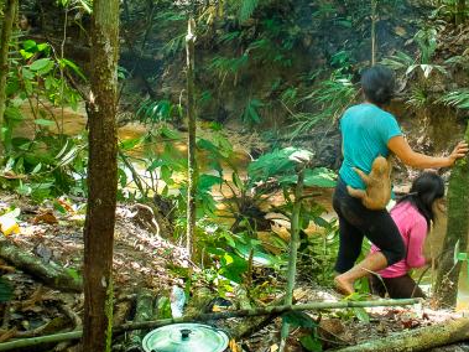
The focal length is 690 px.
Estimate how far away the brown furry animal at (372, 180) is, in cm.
430.1
